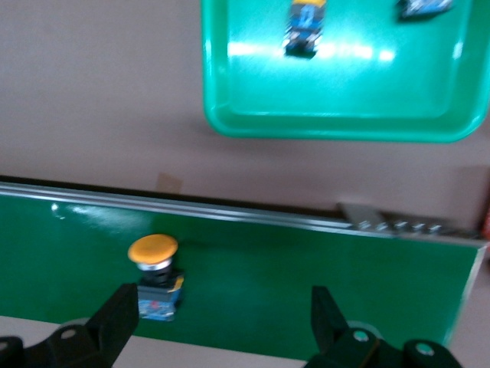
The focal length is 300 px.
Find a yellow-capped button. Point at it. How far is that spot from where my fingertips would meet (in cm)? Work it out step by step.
Where the fingertips would meet: pixel (227, 293), depth ~ 16.4 cm
Yellow-capped button: pixel (155, 248), depth ~ 26.5 cm
Ahead = object depth - fingertip depth = 26.5 - 16.4 = 10.1 cm
Right of the fingertips ~ -7.1 cm
Down from the fingertips ~ -0.3 cm
Distance = sqrt(ahead**2 + right**2 + down**2) = sqrt(10.1**2 + (-7.1)**2 + (-0.3)**2) = 12.3 cm
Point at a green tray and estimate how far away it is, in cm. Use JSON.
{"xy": [383, 80], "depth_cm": 28.0}
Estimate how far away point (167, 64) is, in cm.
29.8
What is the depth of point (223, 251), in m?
0.273
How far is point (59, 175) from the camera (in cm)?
34.9
